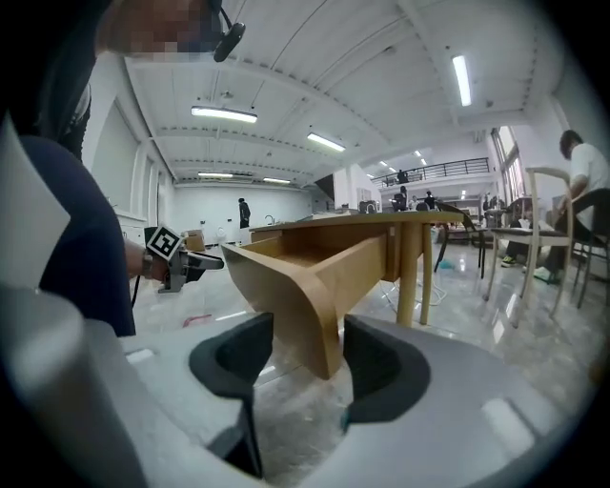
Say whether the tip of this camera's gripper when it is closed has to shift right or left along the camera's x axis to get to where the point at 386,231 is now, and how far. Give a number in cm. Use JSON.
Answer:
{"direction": "right", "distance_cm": 16.0}

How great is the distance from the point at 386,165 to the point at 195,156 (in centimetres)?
721.8

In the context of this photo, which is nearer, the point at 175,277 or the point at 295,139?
the point at 175,277

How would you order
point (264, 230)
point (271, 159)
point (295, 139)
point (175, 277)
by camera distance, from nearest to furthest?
point (175, 277) → point (264, 230) → point (295, 139) → point (271, 159)

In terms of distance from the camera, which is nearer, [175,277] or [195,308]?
[175,277]

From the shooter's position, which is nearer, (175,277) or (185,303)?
(175,277)

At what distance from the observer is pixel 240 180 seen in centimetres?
529.3

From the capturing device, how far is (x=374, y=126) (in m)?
2.77

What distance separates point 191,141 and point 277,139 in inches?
91.64

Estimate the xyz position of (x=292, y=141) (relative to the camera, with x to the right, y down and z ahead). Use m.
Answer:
(-0.391, -2.863, 3.533)

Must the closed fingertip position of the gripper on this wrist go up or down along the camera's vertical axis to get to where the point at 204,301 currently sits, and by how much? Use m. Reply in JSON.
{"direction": "down", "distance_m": 0.353}

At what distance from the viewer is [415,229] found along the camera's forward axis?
0.24 metres

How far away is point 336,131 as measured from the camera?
10.171 ft

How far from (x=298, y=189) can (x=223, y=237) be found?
4008mm

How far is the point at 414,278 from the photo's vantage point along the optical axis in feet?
0.81

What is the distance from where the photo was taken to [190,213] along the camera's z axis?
4523 millimetres

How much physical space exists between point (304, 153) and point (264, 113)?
6.046 ft

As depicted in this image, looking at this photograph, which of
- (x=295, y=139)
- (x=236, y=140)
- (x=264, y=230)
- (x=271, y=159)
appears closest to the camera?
(x=264, y=230)

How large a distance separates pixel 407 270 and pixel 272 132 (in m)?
4.13

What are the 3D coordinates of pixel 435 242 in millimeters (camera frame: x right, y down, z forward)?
(3034, -26, 2725)

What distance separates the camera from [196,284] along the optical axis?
3.787ft

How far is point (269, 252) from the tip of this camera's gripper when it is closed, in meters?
0.38

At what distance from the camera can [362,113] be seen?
2398mm

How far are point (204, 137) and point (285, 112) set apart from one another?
1927 millimetres

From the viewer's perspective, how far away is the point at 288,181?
5.78 metres

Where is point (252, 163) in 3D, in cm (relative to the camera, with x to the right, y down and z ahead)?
(-191.6, -285.0, 455.5)

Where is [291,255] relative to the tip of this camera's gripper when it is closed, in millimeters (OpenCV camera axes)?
(-41, -14, 351)
